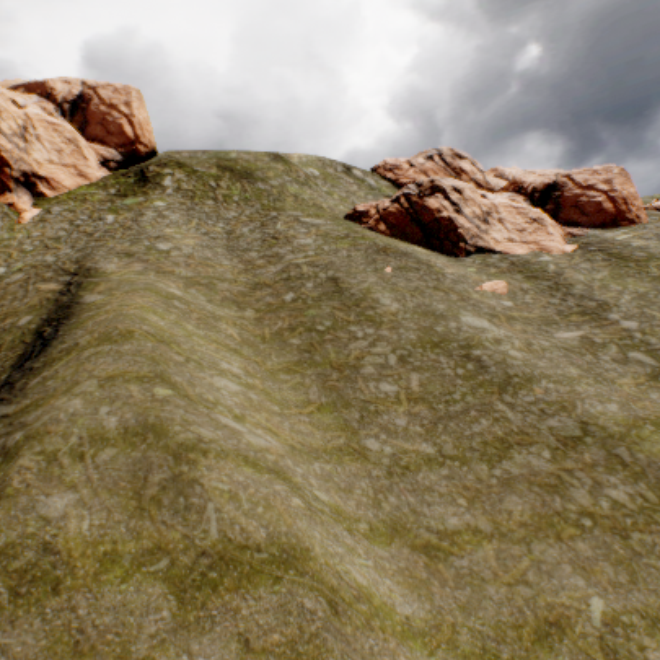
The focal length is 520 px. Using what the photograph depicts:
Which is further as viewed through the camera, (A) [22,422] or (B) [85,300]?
(B) [85,300]

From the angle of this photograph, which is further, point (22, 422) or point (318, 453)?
point (318, 453)

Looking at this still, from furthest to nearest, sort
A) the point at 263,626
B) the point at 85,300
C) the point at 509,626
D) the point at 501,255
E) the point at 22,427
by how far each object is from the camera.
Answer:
the point at 501,255 → the point at 85,300 → the point at 22,427 → the point at 509,626 → the point at 263,626

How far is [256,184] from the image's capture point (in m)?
49.7

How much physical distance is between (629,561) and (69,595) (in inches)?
580

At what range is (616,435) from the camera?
19.9 m

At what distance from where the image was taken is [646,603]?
14.5 metres

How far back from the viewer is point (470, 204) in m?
42.7

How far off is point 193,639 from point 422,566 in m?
6.77

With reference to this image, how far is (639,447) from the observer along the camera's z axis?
19.4m

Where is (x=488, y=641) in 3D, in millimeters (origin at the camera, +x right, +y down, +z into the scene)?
(3884, 7511, 13382)

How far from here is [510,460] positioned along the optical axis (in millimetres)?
19134

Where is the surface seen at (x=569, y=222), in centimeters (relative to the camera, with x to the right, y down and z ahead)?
(2049, -933, 4324)

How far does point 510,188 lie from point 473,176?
1870 cm

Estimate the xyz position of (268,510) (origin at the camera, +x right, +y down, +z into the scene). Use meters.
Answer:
(-1.54, 4.47, 13.67)

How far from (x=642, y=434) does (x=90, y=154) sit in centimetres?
4953

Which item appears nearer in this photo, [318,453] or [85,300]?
[318,453]

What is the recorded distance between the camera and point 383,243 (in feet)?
125

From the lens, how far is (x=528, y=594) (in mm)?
14592

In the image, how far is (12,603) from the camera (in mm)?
10931

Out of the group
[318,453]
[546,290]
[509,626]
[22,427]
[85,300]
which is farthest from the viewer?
[546,290]

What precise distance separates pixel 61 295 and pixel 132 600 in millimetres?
21505

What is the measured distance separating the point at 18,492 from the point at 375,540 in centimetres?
940
